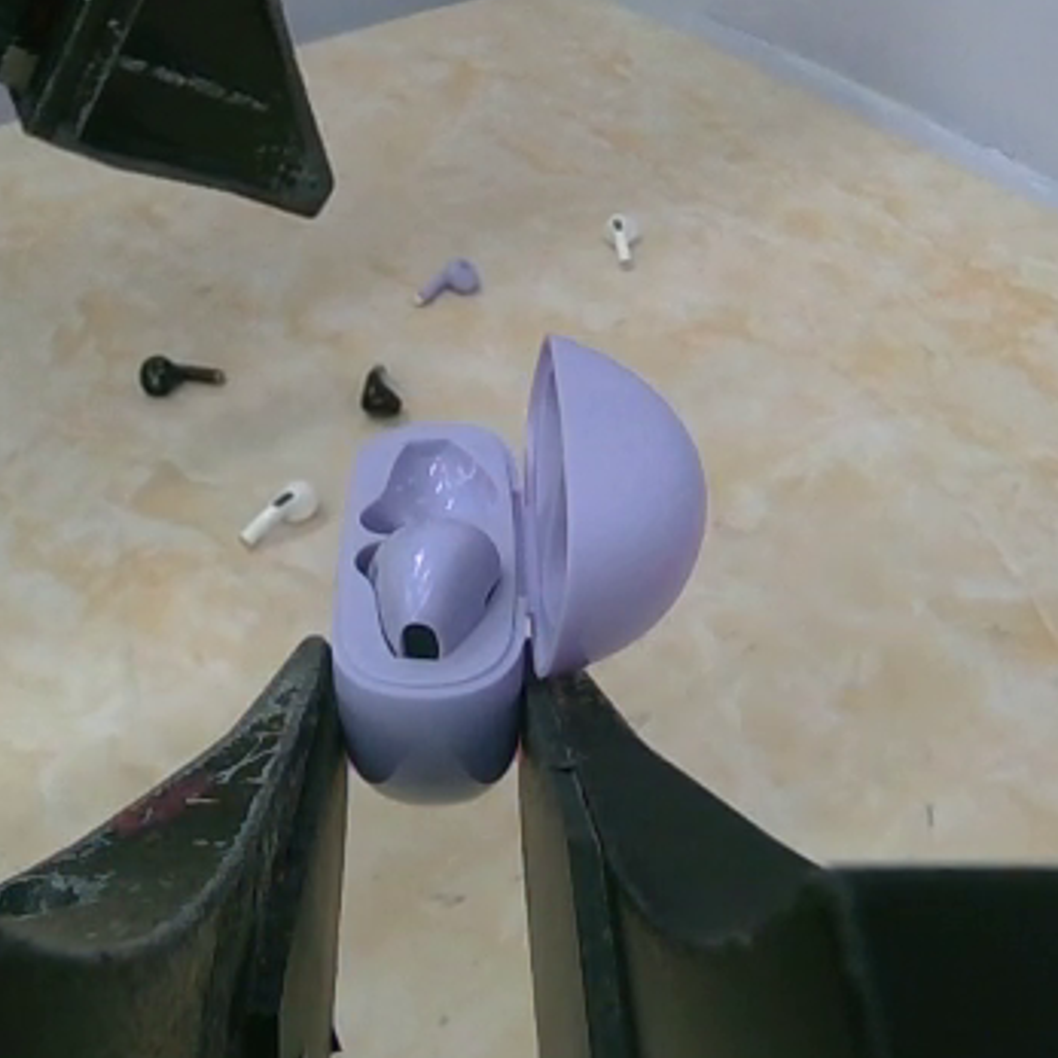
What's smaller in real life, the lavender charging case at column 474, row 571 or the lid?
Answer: The lid
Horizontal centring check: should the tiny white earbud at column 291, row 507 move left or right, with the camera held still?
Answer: Right
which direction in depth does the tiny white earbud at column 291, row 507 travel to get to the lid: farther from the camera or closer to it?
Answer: Closer
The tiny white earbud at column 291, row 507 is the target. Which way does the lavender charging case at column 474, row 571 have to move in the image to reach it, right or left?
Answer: Left
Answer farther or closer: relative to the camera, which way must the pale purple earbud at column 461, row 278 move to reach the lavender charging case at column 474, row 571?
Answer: Closer
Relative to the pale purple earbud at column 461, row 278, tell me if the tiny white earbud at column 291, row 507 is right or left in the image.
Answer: Left
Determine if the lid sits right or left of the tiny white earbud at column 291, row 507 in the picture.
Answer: Right
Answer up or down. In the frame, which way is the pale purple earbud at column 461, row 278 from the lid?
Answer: Up
